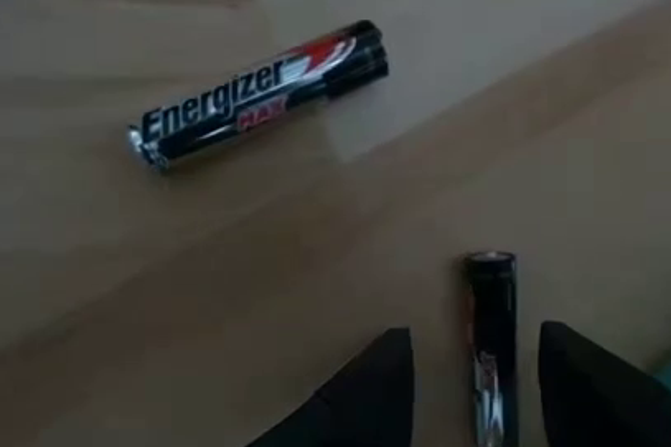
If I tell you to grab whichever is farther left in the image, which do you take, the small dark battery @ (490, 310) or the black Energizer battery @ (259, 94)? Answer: the black Energizer battery
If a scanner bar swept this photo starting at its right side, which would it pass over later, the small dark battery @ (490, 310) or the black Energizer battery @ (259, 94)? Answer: the black Energizer battery
